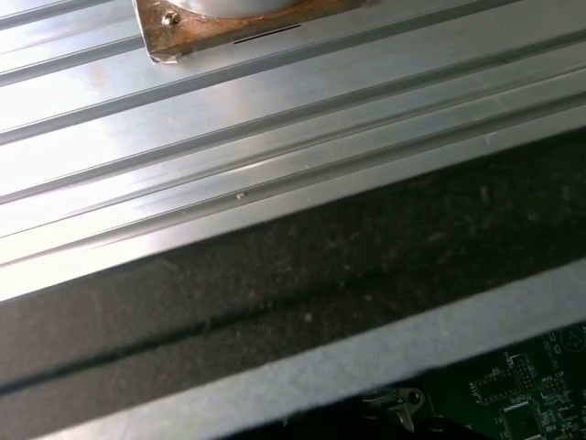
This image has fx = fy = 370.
Which of these is closer to the viewer: point <364, 411> or point <200, 108>?
Answer: Point <364, 411>
Would point <349, 250> be farther from the viewpoint than point <12, 239>? (yes/no)
Answer: No
Find the depth of point <170, 276>. Roughly is fine.
Answer: About 3cm
the depth at point <127, 72>? Roughly is fine.
Answer: About 23cm
